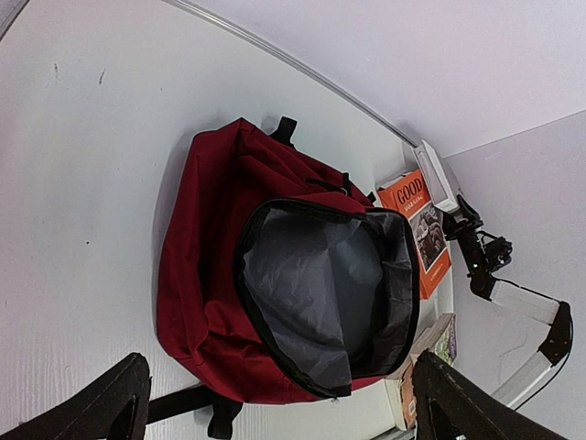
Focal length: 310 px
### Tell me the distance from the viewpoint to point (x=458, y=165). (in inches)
36.5

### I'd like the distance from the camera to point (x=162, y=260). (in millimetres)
309

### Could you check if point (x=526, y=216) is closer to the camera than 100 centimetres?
yes

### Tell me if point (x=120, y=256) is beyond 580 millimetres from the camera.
no

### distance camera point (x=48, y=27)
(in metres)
0.273

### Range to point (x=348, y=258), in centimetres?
49.7

